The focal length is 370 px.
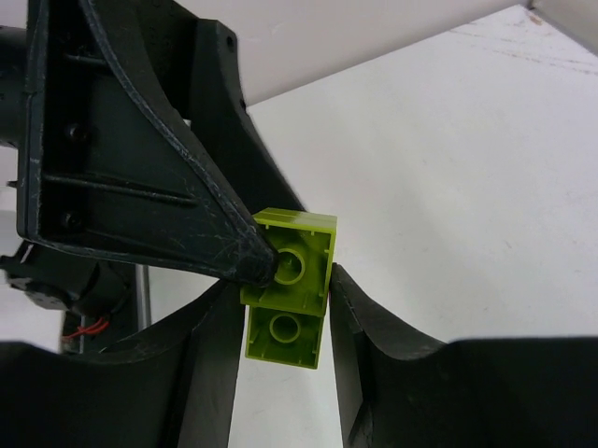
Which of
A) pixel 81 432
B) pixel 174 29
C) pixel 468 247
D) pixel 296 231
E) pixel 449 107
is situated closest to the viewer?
pixel 81 432

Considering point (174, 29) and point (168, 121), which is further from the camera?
point (174, 29)

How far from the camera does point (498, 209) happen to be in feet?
1.40

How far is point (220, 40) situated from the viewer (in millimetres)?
176

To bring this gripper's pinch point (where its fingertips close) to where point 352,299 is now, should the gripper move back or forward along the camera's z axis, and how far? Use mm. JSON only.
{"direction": "back", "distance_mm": 45}

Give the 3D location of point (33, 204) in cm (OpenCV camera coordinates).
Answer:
(-8.6, -0.7, 11.7)

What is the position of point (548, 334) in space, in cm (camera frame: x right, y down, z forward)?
(23.5, 10.3, 34.7)

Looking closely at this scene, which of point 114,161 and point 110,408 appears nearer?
point 110,408

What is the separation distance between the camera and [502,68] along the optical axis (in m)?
0.54

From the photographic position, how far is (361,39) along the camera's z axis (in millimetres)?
602

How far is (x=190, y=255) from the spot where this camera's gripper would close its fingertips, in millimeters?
41

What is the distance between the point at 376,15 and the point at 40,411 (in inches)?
25.98

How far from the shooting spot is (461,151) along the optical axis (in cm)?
48.2

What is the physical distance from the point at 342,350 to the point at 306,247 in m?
0.05

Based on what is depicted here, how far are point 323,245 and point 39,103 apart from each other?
101 millimetres

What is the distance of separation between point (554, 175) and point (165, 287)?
49.9 centimetres

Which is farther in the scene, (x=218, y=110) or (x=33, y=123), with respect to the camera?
(x=218, y=110)

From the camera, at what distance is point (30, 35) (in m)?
0.11

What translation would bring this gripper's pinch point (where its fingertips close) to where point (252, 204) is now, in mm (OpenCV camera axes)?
(-18, -30, 32)

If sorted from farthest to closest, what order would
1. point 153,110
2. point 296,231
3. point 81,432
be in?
point 296,231 → point 153,110 → point 81,432

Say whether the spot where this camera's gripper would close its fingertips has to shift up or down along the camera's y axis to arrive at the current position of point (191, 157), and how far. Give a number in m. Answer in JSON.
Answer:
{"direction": "up", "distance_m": 0.041}

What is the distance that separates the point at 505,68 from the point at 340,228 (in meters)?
0.36

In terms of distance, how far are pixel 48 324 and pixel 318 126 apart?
0.47 meters

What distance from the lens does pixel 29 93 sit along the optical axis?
0.365 ft

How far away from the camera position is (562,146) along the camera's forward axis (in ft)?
1.48

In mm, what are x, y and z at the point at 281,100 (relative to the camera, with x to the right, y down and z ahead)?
(-32, -213, 621)

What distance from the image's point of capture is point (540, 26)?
57.3 cm
